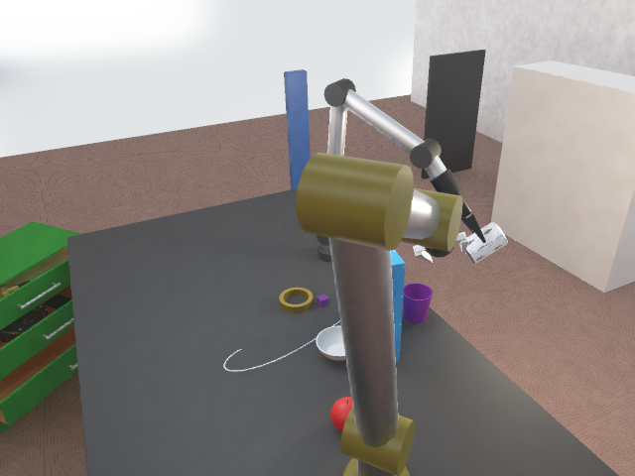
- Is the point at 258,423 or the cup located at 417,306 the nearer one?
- the point at 258,423
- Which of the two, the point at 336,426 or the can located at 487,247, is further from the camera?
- the can located at 487,247
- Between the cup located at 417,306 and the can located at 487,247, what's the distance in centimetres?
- 25.5 cm
